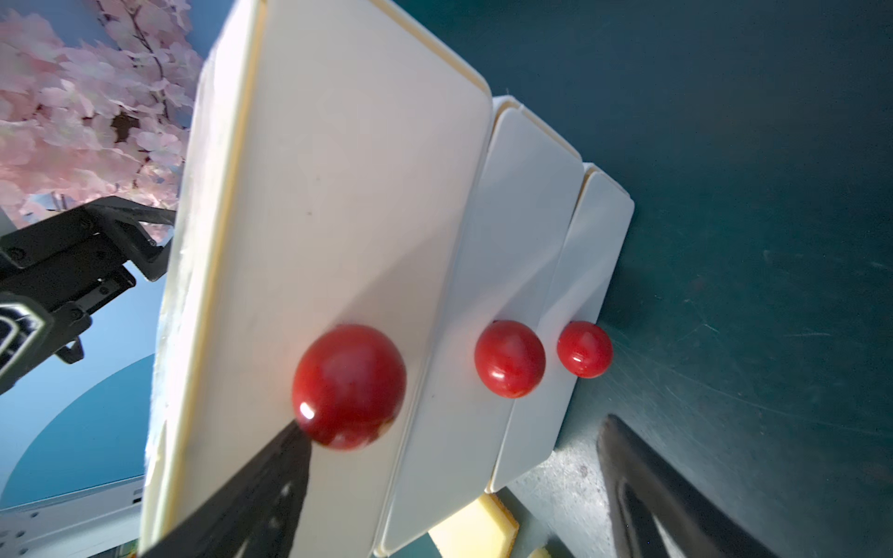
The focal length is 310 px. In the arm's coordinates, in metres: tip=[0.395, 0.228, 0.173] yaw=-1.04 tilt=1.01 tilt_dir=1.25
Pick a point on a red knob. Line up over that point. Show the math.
Red knob: at (349, 388)
Where the gripper would land: (629, 390)
Error right in the picture ≈ -0.008 m
Error up in the picture ≈ 0.016 m
Picture right, in the arm's axes = (cos(yaw), sin(yaw)) = (cos(-1.04), sin(-1.04)) = (0.506, -0.862)
Picture up, in the arm's axes = (-sin(yaw), cos(yaw)) = (0.862, 0.506)
Move = error right × picture right + error up × picture up = -0.008 × (0.506, -0.862) + 0.016 × (0.862, 0.506) = (0.010, 0.015) m
Goal = tip + move = (0.395, 0.228) + (0.010, 0.015) = (0.405, 0.243) m
Length of the move = √(0.010² + 0.015²) = 0.018 m
Lined up before moving (within 0.02 m)? 0.018 < 0.02, so yes
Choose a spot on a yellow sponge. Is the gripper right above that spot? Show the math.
Yellow sponge: at (479, 531)
Where the gripper would land: (629, 390)
Error right in the picture ≈ -0.117 m
Error up in the picture ≈ -0.110 m
Picture right, in the arm's axes = (cos(yaw), sin(yaw)) = (cos(-1.04), sin(-1.04)) = (0.506, -0.862)
Picture up, in the arm's axes = (-sin(yaw), cos(yaw)) = (0.862, 0.506)
Move = error right × picture right + error up × picture up = -0.117 × (0.506, -0.862) + (-0.110) × (0.862, 0.506) = (-0.154, 0.045) m
Goal = tip + move = (0.395, 0.228) + (-0.154, 0.045) = (0.241, 0.273) m
Length of the move = √((-0.154)² + 0.045²) = 0.160 m
Lined up (within 0.02 m)? 0.160 ≥ 0.02, so no
